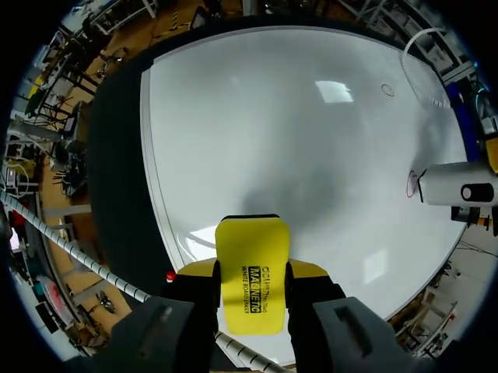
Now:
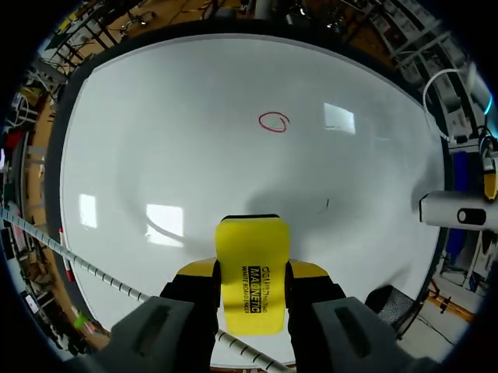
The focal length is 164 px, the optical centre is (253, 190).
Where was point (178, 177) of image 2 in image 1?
[368, 130]
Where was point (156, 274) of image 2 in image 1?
[372, 228]
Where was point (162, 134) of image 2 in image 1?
[340, 100]
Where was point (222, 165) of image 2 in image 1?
[384, 118]
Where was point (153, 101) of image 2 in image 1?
[311, 73]
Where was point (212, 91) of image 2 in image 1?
[350, 70]
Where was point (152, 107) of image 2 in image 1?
[315, 78]
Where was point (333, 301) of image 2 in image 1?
on the gripper
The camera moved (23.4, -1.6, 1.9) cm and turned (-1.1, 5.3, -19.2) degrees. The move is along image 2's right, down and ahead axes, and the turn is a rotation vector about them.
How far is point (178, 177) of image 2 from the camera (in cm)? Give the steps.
Same point in image 1: (368, 130)
Lens distortion: too large to triangulate
Estimated depth: about 16.1 cm
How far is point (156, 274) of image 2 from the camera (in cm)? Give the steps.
Same point in image 1: (372, 228)
Lens distortion: too large to triangulate
Estimated depth: about 16.0 cm
